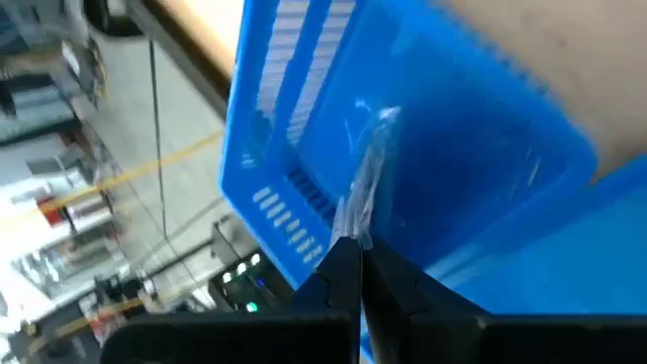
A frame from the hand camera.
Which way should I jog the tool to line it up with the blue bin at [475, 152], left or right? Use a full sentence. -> Horizontally, the blue bin at [475, 152] is offset from the gripper to the right.
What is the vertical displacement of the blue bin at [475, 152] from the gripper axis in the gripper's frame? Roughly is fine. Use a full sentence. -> Measured in the wrist cam image, the blue bin at [475, 152]'s vertical distance from the end effector's aim line is 1 in up.
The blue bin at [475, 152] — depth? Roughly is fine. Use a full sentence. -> The estimated depth of the blue bin at [475, 152] from the camera is 5 in.
